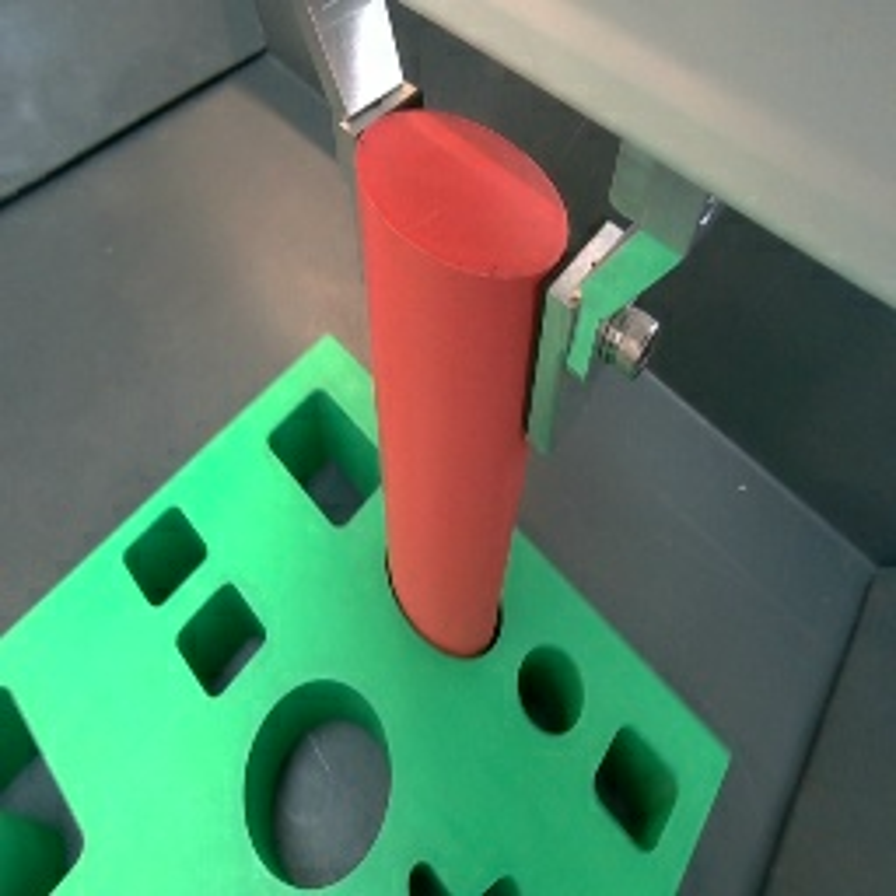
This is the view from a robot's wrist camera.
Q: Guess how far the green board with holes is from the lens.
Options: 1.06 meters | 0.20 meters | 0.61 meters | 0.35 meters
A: 0.20 meters
